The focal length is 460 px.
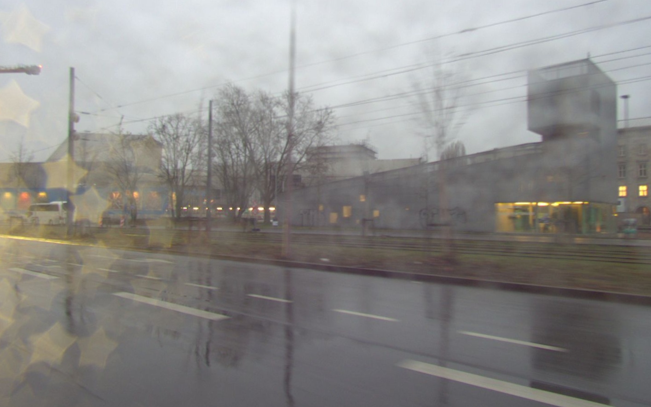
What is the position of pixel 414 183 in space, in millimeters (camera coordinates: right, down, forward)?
(8961, -1901, 46288)

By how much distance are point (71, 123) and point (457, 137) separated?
25059mm

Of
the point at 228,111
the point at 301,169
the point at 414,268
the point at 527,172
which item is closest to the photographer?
the point at 414,268

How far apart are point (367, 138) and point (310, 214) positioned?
31.1 m

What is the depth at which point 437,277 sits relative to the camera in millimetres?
9261

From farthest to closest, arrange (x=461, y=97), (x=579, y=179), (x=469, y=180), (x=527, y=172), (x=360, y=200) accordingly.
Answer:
(x=360, y=200) > (x=469, y=180) > (x=527, y=172) > (x=579, y=179) > (x=461, y=97)

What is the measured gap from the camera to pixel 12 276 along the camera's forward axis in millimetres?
11118

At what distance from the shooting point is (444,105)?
11.5 meters

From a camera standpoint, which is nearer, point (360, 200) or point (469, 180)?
point (469, 180)

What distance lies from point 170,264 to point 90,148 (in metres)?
14.0

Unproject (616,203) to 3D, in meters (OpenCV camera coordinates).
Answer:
(26.16, -0.01, 41.35)

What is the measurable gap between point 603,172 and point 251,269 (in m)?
36.6

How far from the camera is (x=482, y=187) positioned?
41.3 meters

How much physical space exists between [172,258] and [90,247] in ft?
21.2

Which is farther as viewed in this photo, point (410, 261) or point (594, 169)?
point (594, 169)

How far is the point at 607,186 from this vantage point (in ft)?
129

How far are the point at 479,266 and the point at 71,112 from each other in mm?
26092

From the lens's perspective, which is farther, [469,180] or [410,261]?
[469,180]

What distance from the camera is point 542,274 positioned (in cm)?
963

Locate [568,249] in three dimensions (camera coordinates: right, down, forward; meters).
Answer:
(8.96, 1.64, 16.92)

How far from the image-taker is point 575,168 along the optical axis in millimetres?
36021

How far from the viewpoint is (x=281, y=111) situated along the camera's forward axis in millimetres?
71064

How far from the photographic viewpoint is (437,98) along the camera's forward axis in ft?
37.2
